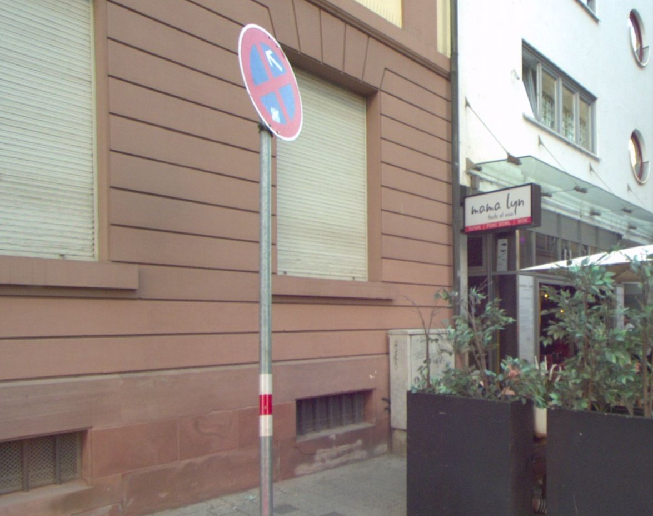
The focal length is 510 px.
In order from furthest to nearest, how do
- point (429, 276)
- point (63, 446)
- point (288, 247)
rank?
point (429, 276) → point (288, 247) → point (63, 446)

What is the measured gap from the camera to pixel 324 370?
5105mm

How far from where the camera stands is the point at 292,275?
208 inches

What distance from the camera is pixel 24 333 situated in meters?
3.75

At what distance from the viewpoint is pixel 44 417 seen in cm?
371

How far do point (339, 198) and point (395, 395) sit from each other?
7.31ft

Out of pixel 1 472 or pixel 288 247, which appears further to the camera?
pixel 288 247

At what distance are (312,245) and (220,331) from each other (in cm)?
140

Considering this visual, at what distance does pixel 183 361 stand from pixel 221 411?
0.52 metres

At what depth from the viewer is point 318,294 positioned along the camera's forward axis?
5.12m

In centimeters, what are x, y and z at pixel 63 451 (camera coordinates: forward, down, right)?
(374, 132, -171)

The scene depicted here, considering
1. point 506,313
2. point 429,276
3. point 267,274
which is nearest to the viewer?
point 267,274

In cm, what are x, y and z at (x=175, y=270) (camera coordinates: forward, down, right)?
(439, 12, -112)

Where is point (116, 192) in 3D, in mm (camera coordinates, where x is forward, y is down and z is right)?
(4172, -436, -1427)

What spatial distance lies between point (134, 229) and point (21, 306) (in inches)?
34.6

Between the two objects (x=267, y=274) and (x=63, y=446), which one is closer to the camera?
(x=63, y=446)

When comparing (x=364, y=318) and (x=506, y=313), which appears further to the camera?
(x=506, y=313)

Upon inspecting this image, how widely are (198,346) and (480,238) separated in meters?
3.64

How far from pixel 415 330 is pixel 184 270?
9.02 ft

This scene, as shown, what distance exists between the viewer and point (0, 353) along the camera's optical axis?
3.67 metres

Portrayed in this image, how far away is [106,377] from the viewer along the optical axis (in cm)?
399

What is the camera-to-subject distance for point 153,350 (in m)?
4.21

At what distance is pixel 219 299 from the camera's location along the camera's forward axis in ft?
14.9
